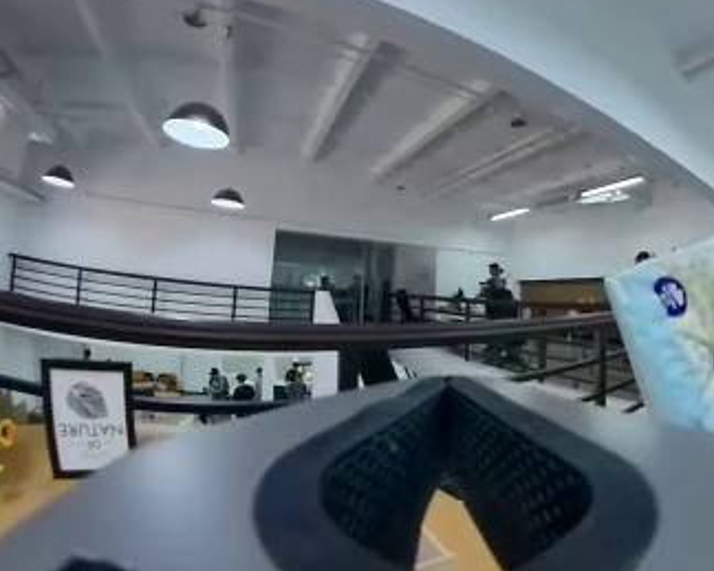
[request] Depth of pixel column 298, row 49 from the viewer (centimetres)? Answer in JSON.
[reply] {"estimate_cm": 283.0}
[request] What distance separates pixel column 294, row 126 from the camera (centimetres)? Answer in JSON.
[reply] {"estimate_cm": 440.4}
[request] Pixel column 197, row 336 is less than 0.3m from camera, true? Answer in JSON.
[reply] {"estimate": false}
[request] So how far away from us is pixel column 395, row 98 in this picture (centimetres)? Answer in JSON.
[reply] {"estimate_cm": 357.3}
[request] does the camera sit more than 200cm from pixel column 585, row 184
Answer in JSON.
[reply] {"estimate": true}
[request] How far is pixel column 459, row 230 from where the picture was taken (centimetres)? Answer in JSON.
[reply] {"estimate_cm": 597.9}
